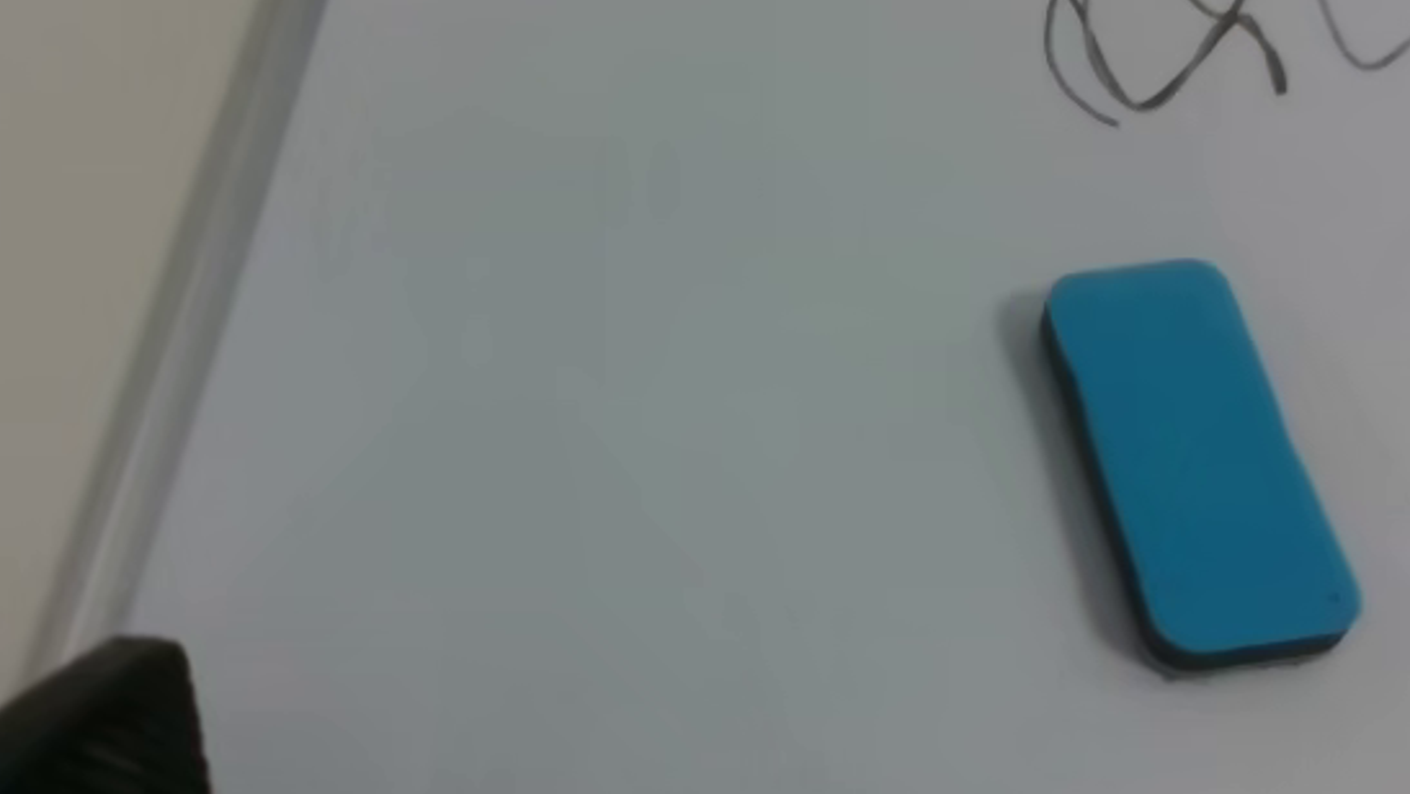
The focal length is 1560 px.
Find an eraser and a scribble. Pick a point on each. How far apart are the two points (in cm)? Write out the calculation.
Eraser: pixel (1199, 462), depth ≈ 34.2 cm
Scribble: pixel (1212, 14), depth ≈ 42.4 cm
Difference across the image ≈ 12.0 cm
Depth difference = 42.4 - 34.2 = 8.2 cm
Total distance = sqrt(difference across the image^2 + depth difference^2) = sqrt(12.0^2 + 8.2^2) = 14.5 cm
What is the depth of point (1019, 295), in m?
0.379
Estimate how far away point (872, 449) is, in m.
0.358
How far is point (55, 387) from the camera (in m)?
0.367
